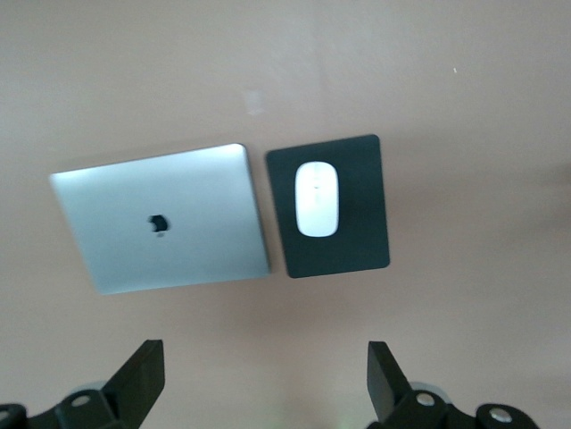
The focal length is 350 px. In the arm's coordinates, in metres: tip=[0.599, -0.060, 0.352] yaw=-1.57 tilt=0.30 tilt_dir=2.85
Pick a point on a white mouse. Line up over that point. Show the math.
White mouse: pixel (316, 176)
Spot straight below the gripper: (302, 172)
Gap right in the picture ≈ 0.020 m
Gap up in the picture ≈ -0.005 m
Picture right, in the arm's axes = (cos(yaw), sin(yaw)) = (cos(-1.57), sin(-1.57)) = (0.001, -1.000)
Picture up, in the arm's axes = (-sin(yaw), cos(yaw)) = (1.000, 0.001)
Move = gap right · picture right + gap up · picture up = 0.020 · (0.001, -1.000) + (-0.005) · (1.000, 0.001) = (-0.005, -0.020) m
Goal = tip + move = (0.599, -0.060) + (-0.005, -0.020) = (0.594, -0.080) m
Distance to move = √((-0.005)² + (-0.020)²) = 0.021 m
Lined up before the move (within 0.02 m)? 0.021 ≥ 0.02, so no
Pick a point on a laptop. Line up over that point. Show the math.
Laptop: pixel (165, 221)
Spot straight below the gripper: (302, 172)
Gap right in the picture ≈ -0.209 m
Gap up in the picture ≈ -0.075 m
Picture right, in the arm's axes = (cos(yaw), sin(yaw)) = (cos(-1.57), sin(-1.57)) = (0.001, -1.000)
Picture up, in the arm's axes = (-sin(yaw), cos(yaw)) = (1.000, 0.001)
Move = gap right · picture right + gap up · picture up = -0.209 · (0.001, -1.000) + (-0.075) · (1.000, 0.001) = (-0.075, 0.209) m
Goal = tip + move = (0.599, -0.060) + (-0.075, 0.209) = (0.524, 0.149) m
Distance to move = √((-0.075)² + 0.209²) = 0.222 m
Lined up before the move (within 0.02 m)? 0.222 ≥ 0.02, so no
